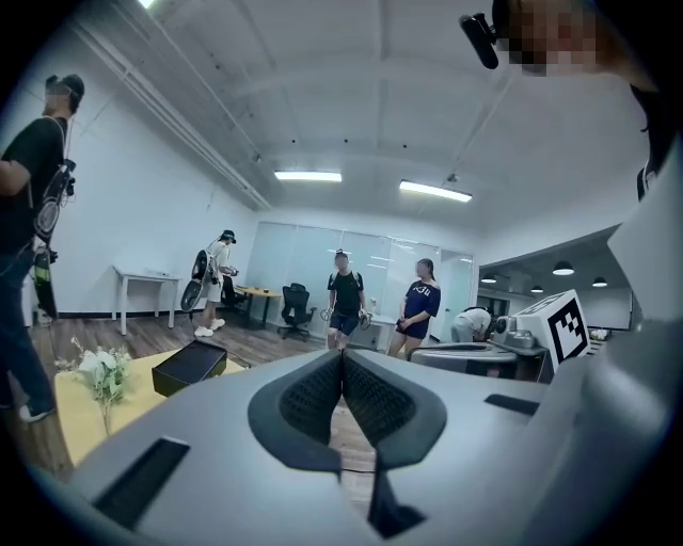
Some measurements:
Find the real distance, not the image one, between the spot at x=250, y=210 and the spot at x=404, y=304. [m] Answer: 4.33
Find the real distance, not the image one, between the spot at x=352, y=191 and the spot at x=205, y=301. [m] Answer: 4.45
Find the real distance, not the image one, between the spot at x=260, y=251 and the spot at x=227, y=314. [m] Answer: 1.79
